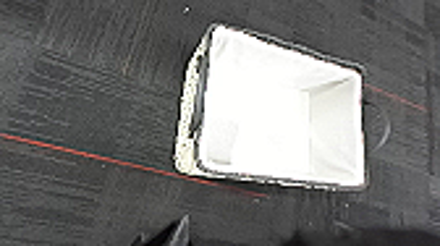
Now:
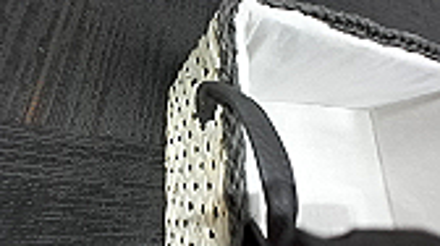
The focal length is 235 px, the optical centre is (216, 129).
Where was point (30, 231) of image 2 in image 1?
[122, 120]
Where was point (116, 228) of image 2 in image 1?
[158, 127]
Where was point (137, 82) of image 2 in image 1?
[173, 60]
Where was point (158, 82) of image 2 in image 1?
[183, 61]
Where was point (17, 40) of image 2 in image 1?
[120, 35]
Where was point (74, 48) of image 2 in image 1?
[145, 41]
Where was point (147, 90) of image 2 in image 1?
[178, 64]
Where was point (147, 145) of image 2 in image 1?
[174, 91]
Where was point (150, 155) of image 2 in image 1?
[175, 96]
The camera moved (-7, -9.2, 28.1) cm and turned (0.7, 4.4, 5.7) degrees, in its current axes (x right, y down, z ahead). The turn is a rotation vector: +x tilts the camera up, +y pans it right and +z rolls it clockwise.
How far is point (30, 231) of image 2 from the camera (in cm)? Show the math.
Match in image 1: (122, 120)
Lens distortion: small
Corrected for the turn = (122, 120) rotated by (-0.7, -4.4, -5.7) degrees = (100, 133)
Parallax in y = 133 - 231 = -98 px
Pixels from centre = 133 - 129 = 4 px
Depth = (focal length * move down - pixels from centre * move ahead) / parallax = (235 * (-9.2) - 4 * 28.1) / (-98) = (-2162 - 112.4) / (-98) = -2274.4 / (-98) = 23.2 cm
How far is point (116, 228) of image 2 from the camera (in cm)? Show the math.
Match in image 1: (158, 127)
Lens distortion: small
Corrected for the turn = (158, 127) rotated by (-0.7, -4.4, -5.7) degrees = (139, 137)
Parallax in y = 137 - 228 = -91 px
Pixels from centre = 137 - 129 = 8 px
Depth = (focal length * move down - pixels from centre * move ahead) / parallax = (235 * (-9.2) - 8 * 28.1) / (-91) = (-2162 - 224.8) / (-91) = -2386.8 / (-91) = 26.2 cm
